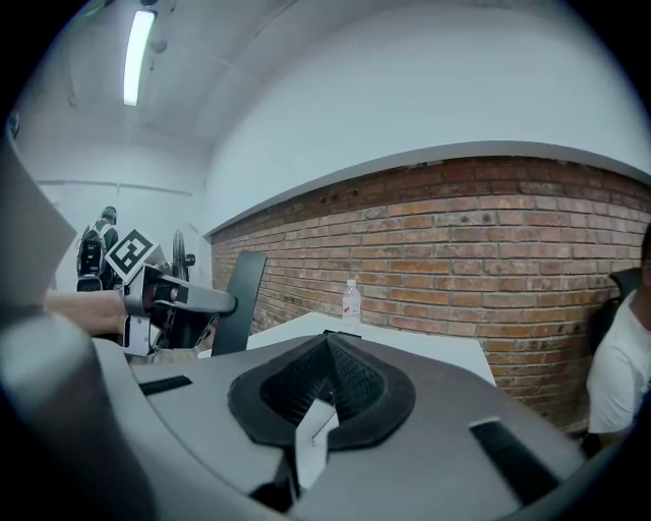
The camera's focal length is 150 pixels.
Prompt: Taking depth into account, what's the distance between the handset at (x=239, y=300) and the spot at (x=456, y=170)? (in cm)
Response: Roughly 78.1 cm

Prompt: Give me the depth of the spot at (x=456, y=170). (in cm)
Response: Roughly 44.1 cm

Prompt: Hey, which is nearer the camera, the handset at (x=239, y=300) or the spot at (x=438, y=256)?
Response: The handset at (x=239, y=300)

Prompt: How distant is the spot at (x=356, y=384) from the spot at (x=256, y=127)? (in cm)
Response: Roughly 175.7 cm

Prompt: is the spot at (x=220, y=276) nearer to camera compared to the spot at (x=466, y=284)
(yes/no)
Response: No

